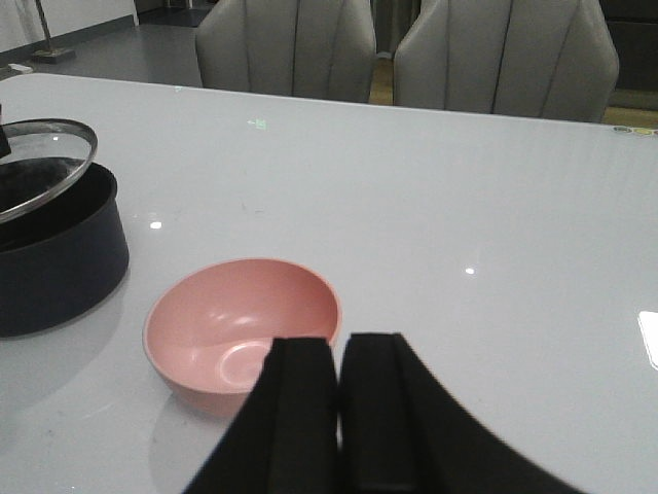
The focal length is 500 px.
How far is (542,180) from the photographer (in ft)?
2.064

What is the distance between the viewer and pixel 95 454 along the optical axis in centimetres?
32.8

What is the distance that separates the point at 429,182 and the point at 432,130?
0.557 ft

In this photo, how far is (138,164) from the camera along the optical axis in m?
0.689

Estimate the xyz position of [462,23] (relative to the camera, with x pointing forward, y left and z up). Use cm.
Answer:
(111.8, -29.8, 46.4)

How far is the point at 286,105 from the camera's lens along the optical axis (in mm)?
873

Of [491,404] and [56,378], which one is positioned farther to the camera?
[56,378]

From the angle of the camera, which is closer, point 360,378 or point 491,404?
point 360,378

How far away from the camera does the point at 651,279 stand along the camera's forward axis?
46.8 centimetres

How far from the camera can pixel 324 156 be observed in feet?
2.298

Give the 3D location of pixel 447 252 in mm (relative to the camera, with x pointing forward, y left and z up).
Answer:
(507, -122, -18)

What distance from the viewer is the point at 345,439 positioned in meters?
0.084

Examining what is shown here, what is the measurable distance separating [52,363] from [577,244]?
488mm

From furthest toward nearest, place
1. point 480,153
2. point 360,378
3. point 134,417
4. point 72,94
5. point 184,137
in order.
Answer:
point 72,94 > point 184,137 > point 480,153 > point 134,417 > point 360,378

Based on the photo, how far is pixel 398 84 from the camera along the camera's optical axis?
112.8cm

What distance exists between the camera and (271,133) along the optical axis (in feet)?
2.538

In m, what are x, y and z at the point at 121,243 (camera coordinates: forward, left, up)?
(0.463, 0.186, -0.008)

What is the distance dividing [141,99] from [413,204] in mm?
576

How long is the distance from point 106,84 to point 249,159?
18.25 inches

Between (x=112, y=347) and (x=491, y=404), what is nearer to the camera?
(x=491, y=404)

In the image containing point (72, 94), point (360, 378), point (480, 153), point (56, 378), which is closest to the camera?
point (360, 378)

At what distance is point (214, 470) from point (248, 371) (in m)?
0.308
